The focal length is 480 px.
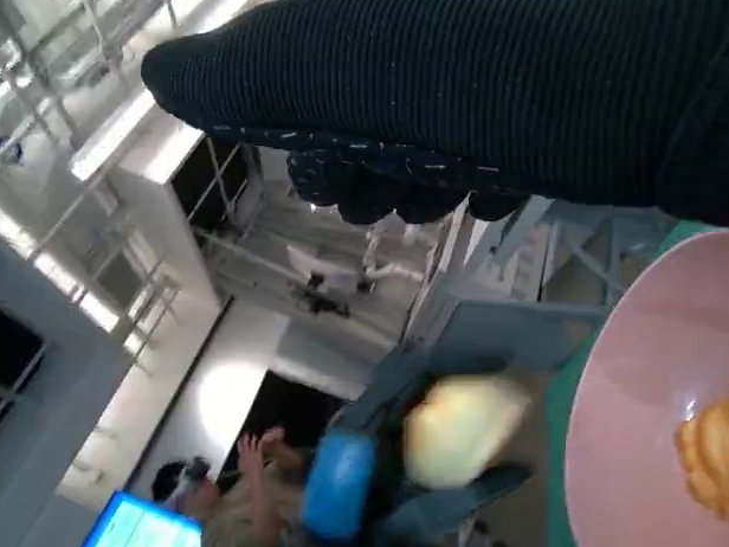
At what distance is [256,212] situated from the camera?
15.315 ft

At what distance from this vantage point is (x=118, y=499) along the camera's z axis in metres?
2.59

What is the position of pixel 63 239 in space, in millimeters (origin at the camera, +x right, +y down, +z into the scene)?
(-1717, -193, 2707)

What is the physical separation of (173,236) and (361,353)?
1.89 m

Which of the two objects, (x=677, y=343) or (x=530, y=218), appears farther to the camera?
(x=530, y=218)

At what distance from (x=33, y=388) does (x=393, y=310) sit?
269.5 centimetres

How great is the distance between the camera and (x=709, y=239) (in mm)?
250

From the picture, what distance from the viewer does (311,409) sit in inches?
149.92

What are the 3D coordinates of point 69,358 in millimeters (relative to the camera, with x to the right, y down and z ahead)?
(-1777, 509, 2865)

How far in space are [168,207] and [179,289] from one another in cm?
144.3

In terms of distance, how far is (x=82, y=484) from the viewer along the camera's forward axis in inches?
143.39

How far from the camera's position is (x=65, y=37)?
7.792 ft

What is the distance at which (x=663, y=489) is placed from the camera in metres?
0.30

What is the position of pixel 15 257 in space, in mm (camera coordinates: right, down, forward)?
(-1472, -68, 2007)

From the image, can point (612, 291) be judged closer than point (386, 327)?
Yes

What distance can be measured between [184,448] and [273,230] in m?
2.06

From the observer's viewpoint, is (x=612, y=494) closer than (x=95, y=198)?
Yes

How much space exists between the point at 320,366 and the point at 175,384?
1.22m

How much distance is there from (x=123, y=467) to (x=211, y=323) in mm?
1296

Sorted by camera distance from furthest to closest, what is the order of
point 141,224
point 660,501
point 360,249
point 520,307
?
point 360,249 → point 141,224 → point 520,307 → point 660,501

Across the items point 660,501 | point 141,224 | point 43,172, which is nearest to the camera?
point 660,501

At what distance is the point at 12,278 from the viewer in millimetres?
2183

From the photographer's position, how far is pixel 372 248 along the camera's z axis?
427.0 cm
